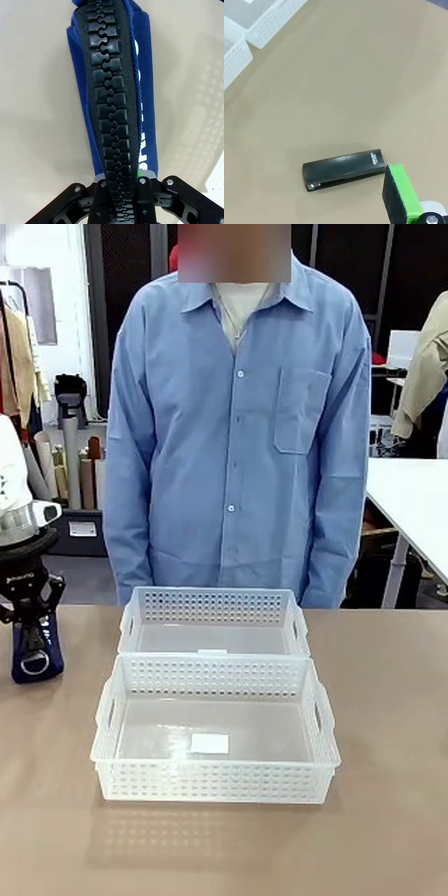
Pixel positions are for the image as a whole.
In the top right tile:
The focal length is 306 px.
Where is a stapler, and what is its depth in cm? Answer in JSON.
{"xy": [343, 170], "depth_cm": 40.2}
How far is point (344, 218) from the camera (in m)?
0.408
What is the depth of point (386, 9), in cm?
55.4
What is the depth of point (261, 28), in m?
0.536
